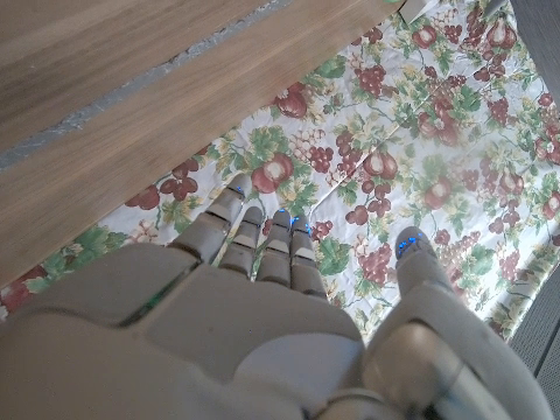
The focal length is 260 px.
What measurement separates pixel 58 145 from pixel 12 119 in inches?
2.00

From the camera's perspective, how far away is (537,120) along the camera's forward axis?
711 mm

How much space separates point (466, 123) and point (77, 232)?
882mm

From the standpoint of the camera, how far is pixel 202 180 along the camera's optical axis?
51.6 centimetres

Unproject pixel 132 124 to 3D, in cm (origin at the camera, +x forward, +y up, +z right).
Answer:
(30.1, 8.3, -15.3)

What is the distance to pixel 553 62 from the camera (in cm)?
135.2

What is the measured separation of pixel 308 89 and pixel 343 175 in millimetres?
194

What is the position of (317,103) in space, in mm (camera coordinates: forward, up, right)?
(585, 220, 89)

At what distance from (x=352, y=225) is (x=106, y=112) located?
450 millimetres

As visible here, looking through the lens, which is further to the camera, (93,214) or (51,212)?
(93,214)

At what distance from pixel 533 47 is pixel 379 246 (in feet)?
5.836

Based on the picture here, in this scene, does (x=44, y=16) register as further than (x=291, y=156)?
No

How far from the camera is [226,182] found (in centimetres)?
52.3

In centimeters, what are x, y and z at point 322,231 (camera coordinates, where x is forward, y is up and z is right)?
(54.6, -4.3, 9.3)

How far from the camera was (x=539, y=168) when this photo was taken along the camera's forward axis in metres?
0.684

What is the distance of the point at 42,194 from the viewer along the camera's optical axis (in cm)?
30.2

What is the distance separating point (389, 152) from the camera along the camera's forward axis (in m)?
0.598

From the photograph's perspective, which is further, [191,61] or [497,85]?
[497,85]

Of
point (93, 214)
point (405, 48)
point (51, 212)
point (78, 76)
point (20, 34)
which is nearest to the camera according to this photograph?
point (20, 34)

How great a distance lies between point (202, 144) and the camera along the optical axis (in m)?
0.496

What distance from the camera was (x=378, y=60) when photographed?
2.112 feet

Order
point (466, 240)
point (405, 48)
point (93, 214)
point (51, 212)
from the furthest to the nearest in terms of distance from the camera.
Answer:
1. point (405, 48)
2. point (466, 240)
3. point (93, 214)
4. point (51, 212)

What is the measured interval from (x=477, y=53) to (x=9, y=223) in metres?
1.046
